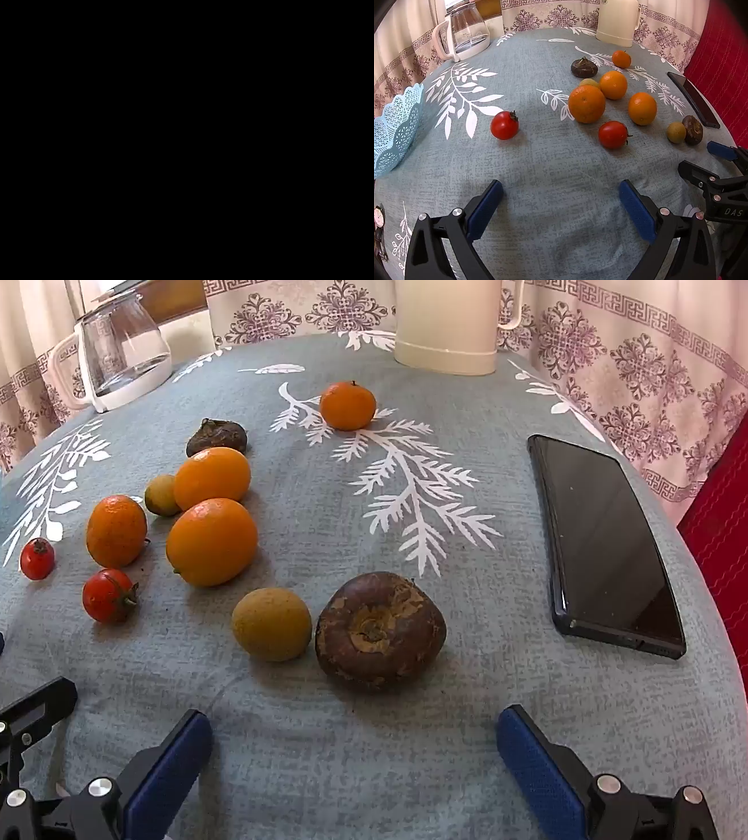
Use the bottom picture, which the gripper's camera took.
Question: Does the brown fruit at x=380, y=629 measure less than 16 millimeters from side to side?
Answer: no

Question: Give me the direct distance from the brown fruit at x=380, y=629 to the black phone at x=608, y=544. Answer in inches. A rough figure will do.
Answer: approx. 5 inches

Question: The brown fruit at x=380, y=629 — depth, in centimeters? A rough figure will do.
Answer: approx. 11 centimeters

